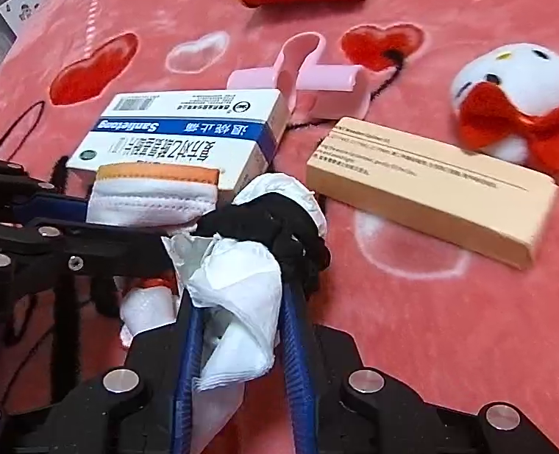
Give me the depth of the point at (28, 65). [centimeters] Roughly 40.7 centimeters.
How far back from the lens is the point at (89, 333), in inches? Looks like 6.9 inches.
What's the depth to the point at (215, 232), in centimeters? Somewhere near 12.5 centimeters.
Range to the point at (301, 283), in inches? 4.7 inches.
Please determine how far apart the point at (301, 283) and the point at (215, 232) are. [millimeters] roughly 27 millimeters
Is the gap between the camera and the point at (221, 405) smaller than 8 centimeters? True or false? False
